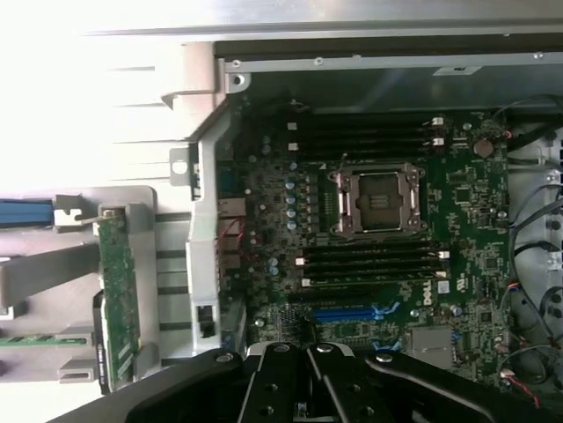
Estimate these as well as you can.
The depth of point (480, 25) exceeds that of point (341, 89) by 9 centimeters.
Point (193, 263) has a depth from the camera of 21 centimeters.
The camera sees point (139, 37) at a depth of 37 centimeters.
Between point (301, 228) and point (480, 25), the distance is 29 centimeters.
